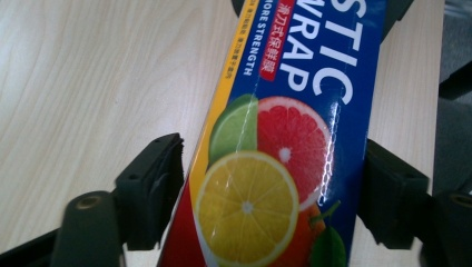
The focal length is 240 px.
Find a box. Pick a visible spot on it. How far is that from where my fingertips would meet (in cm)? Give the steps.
Where the fingertips would meet: pixel (256, 149), depth ≈ 11.4 cm
Box: pixel (266, 210), depth ≈ 7.5 cm
Ahead = object depth - fingertip depth = 7.5 - 11.4 = -3.9 cm
Right of the fingertips ≈ 0.0 cm
Down from the fingertips ≈ 1.6 cm
Distance = √(ahead² + right² + down²) = √((-3.9)² + 0.0² + 1.6²) = 4.2 cm
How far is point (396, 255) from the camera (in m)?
0.201
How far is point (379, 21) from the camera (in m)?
0.089
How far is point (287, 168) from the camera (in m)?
0.077
